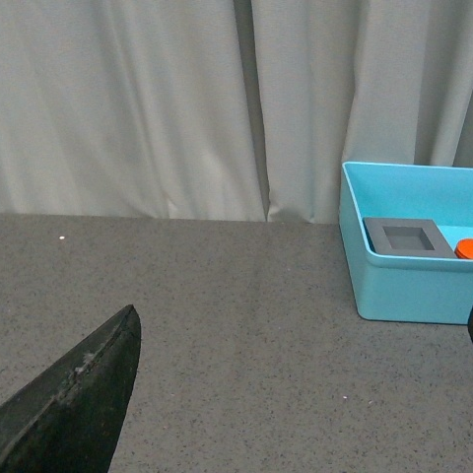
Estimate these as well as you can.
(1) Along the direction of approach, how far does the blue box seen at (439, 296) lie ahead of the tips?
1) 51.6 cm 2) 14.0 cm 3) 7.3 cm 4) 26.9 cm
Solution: 4) 26.9 cm
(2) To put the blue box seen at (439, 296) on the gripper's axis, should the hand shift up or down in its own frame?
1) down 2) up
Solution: 1) down
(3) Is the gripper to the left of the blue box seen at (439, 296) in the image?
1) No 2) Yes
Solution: 2) Yes
